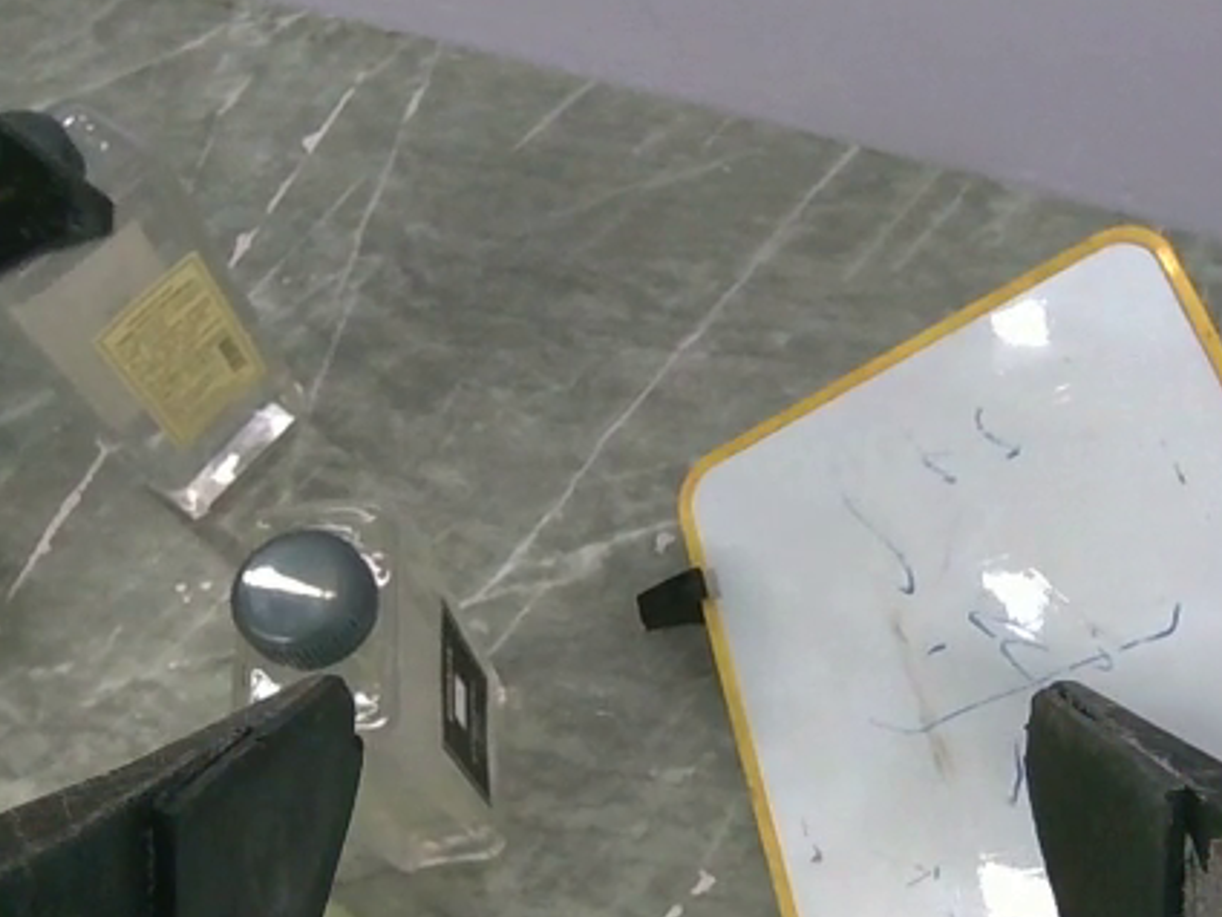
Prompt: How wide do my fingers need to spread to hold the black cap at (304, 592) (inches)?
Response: 1.4 inches

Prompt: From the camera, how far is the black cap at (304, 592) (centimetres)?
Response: 28.8 centimetres

